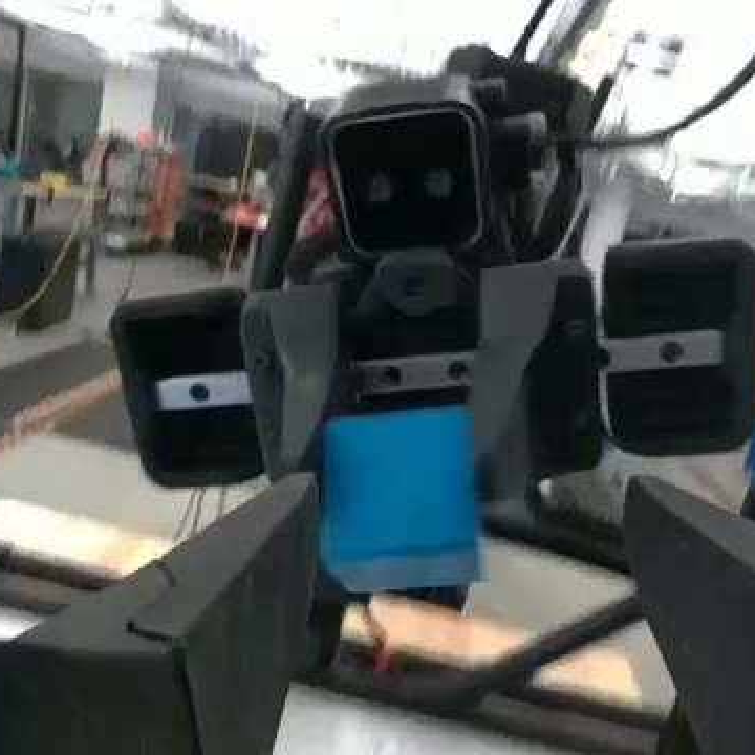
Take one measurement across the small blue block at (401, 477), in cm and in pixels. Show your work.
Real size ≈ 3.3 cm
Edges: (401, 412), (401, 588)
Apparent size = 588 − 412 = 176 px
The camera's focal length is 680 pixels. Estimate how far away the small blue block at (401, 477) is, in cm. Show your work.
Depth = focal length × real size / apparent size = 680 × 3.3 / 176 = 12.8 cm
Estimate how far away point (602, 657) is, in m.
0.76
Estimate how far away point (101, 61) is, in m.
4.71
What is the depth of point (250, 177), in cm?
510.6
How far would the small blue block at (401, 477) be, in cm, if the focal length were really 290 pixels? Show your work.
Depth = focal length × real size / apparent size = 290 × 3.3 / 176 = 5.4 cm
